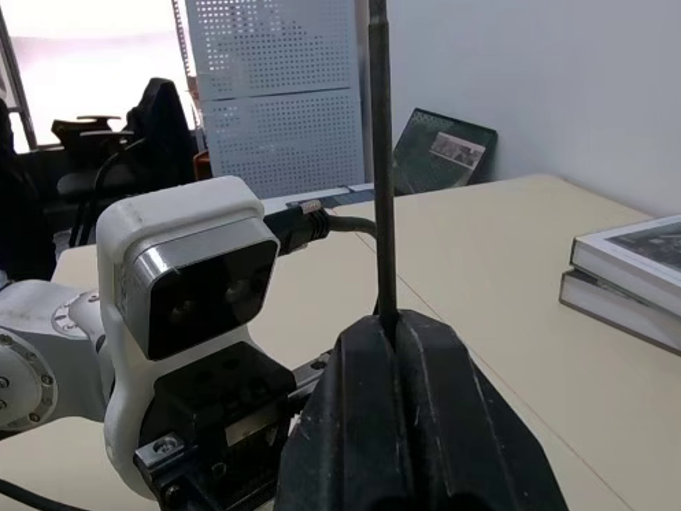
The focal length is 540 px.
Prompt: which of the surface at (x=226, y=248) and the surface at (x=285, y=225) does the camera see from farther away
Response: surface at (x=285, y=225)

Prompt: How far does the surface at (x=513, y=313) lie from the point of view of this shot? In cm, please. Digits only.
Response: 51.3

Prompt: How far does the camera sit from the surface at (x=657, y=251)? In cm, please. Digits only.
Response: 47.2

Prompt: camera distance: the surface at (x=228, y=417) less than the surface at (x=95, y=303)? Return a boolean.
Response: True

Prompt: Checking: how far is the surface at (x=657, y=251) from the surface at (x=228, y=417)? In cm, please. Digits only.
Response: 44.3

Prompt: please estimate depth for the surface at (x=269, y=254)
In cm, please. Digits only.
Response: 16.2

